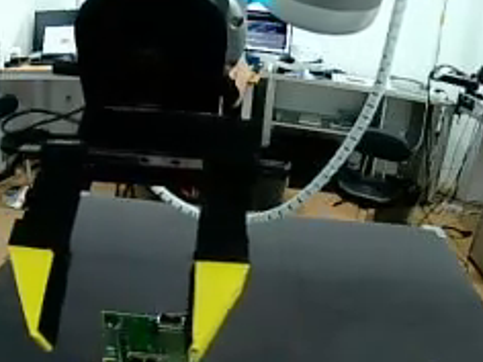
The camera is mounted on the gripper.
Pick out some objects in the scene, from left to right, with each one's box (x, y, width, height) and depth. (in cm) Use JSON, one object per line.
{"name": "computer monitor", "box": [33, 10, 45, 47], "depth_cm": 263.9}
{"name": "computer monitor", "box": [246, 10, 45, 45], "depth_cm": 263.7}
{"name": "black office chair", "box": [336, 129, 79, 94], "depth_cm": 201.5}

